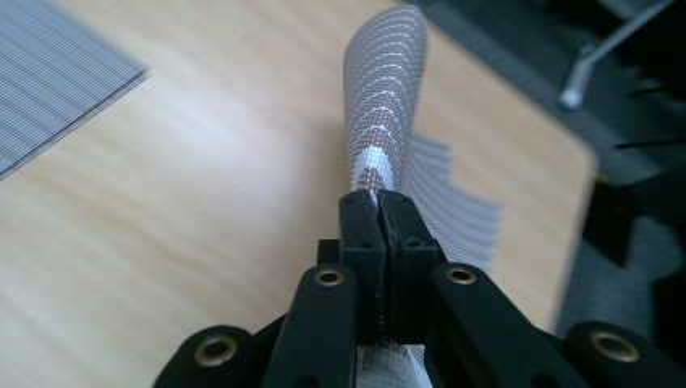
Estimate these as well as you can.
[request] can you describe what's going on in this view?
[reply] a black two-jaw gripper is pinching a bendy grey and white patterned sheet above a pale wooden table. another grey striped sheet or mat lies flat off to the left. past the table edge there's a dark floor with what looks like part of some furniture legs.
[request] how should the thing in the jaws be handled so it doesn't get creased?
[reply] grip it gently and avoid folding it sharply.
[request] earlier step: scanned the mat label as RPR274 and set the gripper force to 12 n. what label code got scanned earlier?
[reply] the label scanned earlier was RPR274.
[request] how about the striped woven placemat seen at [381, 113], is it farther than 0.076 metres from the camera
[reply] yes
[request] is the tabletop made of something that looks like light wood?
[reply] yes, the tabletop has a pale wood-grain look.
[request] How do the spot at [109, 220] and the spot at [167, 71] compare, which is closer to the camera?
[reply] the spot at [109, 220]
